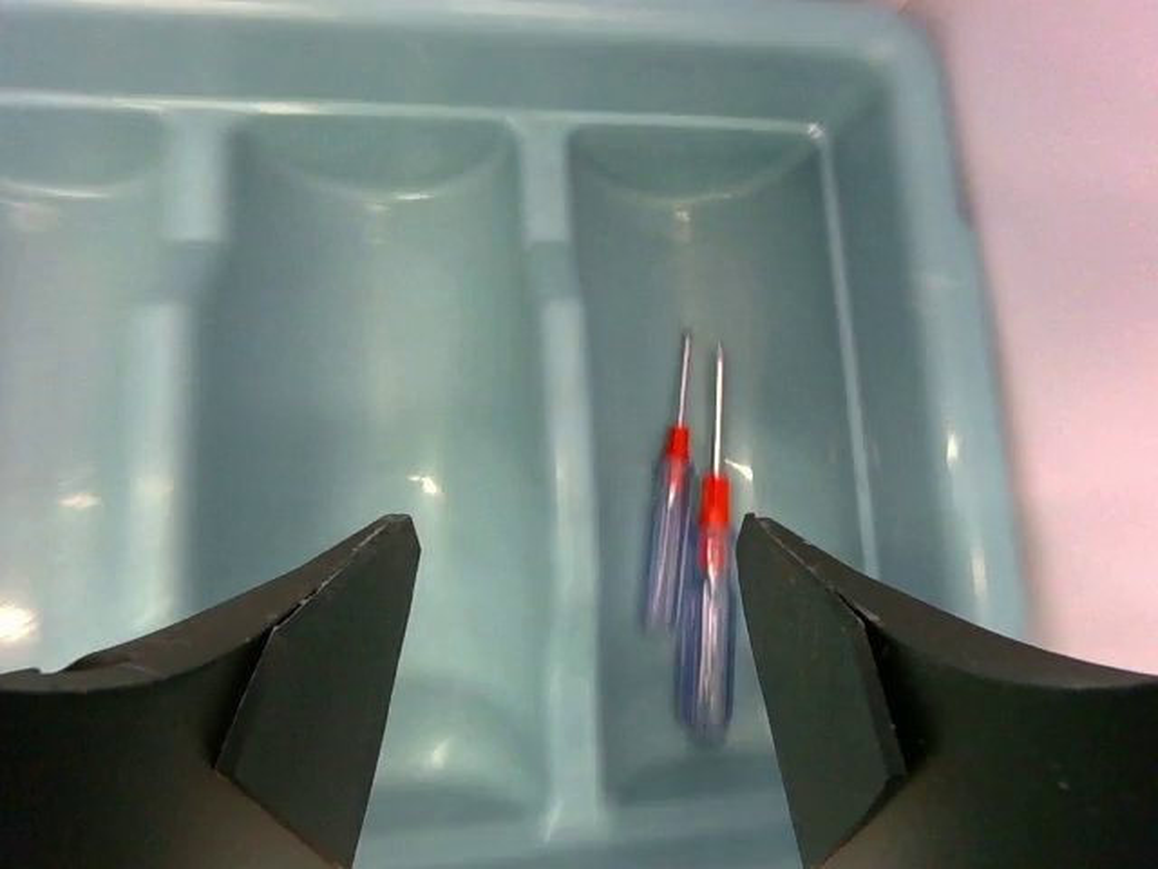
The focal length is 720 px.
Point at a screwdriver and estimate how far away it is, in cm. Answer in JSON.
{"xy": [673, 478], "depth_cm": 27.3}
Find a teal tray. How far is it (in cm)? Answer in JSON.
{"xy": [348, 263], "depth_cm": 27.8}
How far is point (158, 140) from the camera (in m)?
0.247
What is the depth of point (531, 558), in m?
0.244
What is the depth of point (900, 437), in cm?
23.4
